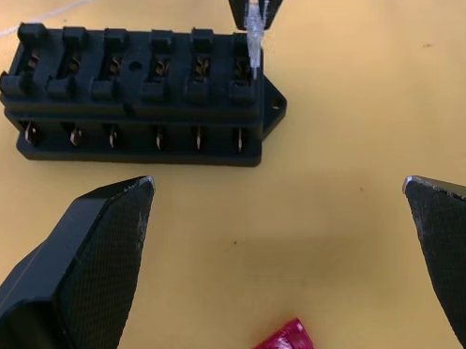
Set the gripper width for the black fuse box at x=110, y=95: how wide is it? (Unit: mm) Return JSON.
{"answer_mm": 46}
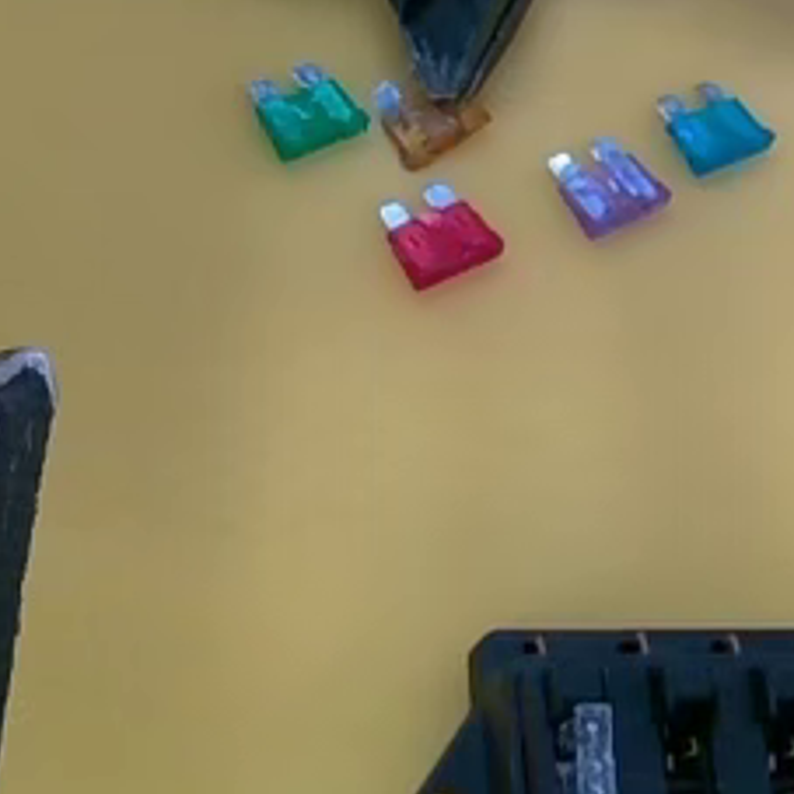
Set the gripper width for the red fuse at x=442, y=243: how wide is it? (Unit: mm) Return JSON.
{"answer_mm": 17}
